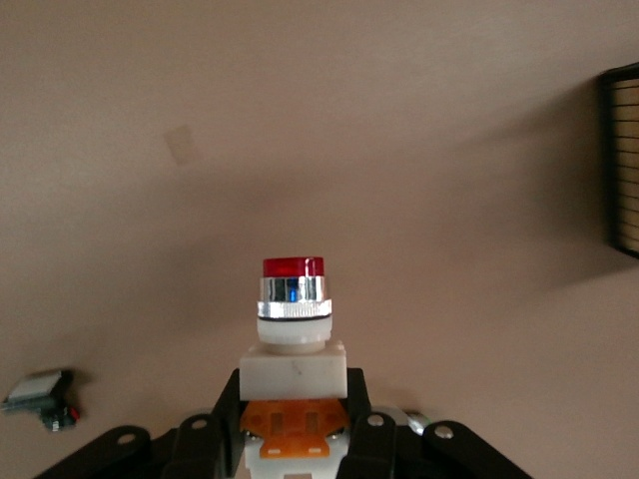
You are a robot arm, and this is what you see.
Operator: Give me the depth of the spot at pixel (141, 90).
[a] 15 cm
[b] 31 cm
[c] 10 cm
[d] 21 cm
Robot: [b] 31 cm
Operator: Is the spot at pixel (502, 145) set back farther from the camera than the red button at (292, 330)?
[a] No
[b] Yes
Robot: [b] Yes
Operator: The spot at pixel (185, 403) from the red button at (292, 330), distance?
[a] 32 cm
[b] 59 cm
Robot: [a] 32 cm
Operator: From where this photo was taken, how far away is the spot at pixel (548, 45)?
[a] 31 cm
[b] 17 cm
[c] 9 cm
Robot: [a] 31 cm
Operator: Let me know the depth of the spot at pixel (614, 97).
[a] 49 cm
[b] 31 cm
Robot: [b] 31 cm
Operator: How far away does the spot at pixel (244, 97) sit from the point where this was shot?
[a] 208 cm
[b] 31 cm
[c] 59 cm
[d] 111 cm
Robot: [b] 31 cm
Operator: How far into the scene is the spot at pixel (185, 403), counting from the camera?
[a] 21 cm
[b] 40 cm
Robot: [b] 40 cm
